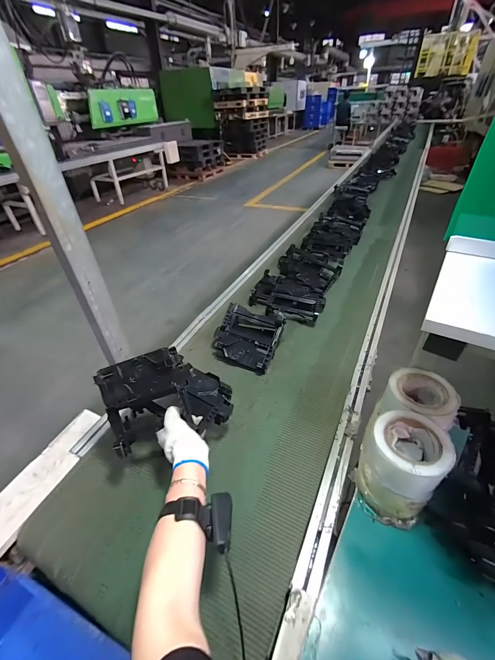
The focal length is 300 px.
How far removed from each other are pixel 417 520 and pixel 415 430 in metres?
0.162

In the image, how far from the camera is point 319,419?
70.1cm

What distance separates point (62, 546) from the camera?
0.548 metres

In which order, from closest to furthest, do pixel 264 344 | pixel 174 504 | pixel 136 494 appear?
1. pixel 174 504
2. pixel 136 494
3. pixel 264 344

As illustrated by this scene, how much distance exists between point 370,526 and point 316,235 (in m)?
1.135

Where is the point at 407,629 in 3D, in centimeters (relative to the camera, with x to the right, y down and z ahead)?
(22.8, 42.6, 42.1)

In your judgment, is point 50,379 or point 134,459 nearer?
point 134,459

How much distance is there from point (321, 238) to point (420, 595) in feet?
3.859

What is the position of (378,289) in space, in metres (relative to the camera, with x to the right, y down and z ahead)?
(0.489, -0.152, 1.101)

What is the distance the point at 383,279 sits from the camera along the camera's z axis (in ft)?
3.787

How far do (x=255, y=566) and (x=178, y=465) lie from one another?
218 mm

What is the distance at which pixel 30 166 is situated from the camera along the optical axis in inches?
18.86

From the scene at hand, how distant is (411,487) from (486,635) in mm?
208

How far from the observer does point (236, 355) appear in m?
0.831

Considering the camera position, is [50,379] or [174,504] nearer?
[174,504]

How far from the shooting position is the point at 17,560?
0.600 meters

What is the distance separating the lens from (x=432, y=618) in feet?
1.423

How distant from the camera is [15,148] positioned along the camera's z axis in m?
0.458

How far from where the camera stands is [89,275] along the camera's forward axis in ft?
2.046

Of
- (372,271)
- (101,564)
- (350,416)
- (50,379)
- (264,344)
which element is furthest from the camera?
(50,379)

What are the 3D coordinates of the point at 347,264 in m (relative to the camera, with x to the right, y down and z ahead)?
(0.425, -0.278, 1.259)

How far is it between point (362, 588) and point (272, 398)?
38.9cm

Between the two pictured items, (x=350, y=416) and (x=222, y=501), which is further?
(x=350, y=416)
